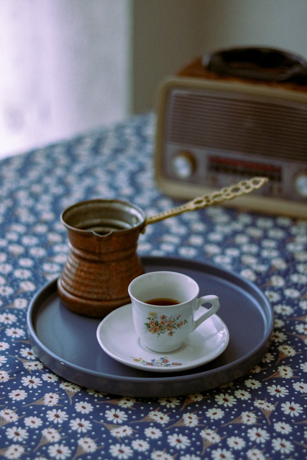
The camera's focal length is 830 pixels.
In the real scene, the white teacup located at column 166, row 316 and the copper coffee pot located at column 114, row 247 are separated by 100 millimeters, point to point.
The white teacup measures 69 millimeters across.
The actual length of the white saucer is close to 114 millimeters.
The overall length of the copper coffee pot works out to 216 millimeters.
The width across the copper coffee pot works out to 86 millimeters.
Between the ornate engraved handle located at column 212, row 198 and the white saucer located at column 154, row 361, the distance is 183 millimeters.
